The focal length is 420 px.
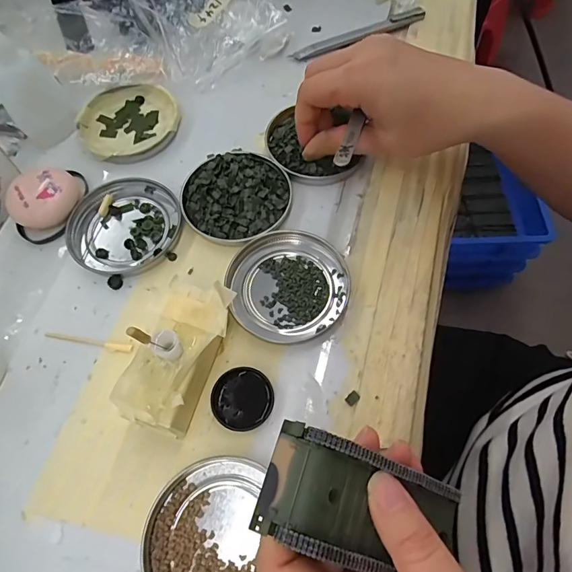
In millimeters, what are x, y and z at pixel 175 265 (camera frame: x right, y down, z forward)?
(-76, -14, 295)

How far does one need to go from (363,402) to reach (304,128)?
19.1 cm

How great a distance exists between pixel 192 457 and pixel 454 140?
0.250 metres

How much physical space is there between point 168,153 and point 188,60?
3.76 inches

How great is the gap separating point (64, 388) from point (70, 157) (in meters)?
0.188

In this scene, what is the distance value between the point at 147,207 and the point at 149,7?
0.644 ft

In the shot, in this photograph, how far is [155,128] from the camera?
13.75 inches

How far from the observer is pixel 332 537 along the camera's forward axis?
16.5 cm

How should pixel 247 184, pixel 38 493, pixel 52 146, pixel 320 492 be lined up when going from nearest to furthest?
pixel 320 492 → pixel 38 493 → pixel 247 184 → pixel 52 146

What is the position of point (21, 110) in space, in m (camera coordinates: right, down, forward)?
(-0.199, -0.132, 0.320)

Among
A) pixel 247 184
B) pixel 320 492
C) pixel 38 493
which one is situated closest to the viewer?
pixel 320 492

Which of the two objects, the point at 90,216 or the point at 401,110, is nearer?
the point at 401,110

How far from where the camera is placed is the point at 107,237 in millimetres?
306

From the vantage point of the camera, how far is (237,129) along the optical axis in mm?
349

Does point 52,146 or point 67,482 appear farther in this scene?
point 52,146

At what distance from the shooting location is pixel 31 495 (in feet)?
0.772

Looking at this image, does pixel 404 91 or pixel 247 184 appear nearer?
pixel 404 91

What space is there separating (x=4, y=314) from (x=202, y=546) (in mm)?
194

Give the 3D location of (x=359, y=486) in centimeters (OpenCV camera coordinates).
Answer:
(3.1, 8.3, 17.6)

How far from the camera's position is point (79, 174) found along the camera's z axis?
0.329 meters

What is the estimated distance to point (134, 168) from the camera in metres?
0.329

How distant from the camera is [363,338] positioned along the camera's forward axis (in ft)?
0.872

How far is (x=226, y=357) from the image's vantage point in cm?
26.4
